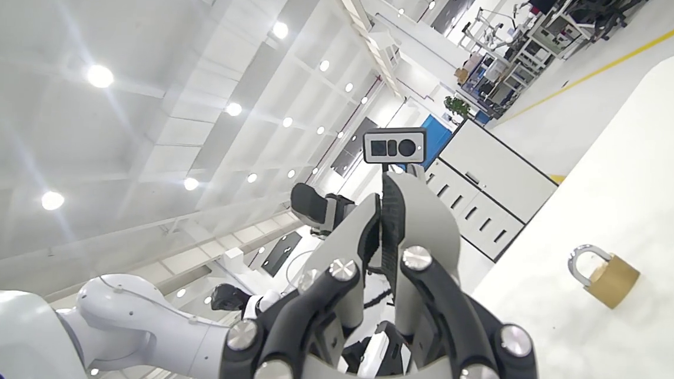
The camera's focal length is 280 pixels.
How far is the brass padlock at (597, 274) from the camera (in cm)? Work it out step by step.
True size ≈ 4.3 cm
Opposite edges: (586, 290), (613, 254)
Apparent size = √((613 - 586)² + (290 - 254)²) = 45 px
Distance = focal length × true size / apparent size = 280 × 4.3 / 45 = 26.8 cm
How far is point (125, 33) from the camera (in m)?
2.75
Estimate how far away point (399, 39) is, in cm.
574.1
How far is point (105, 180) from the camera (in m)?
3.57
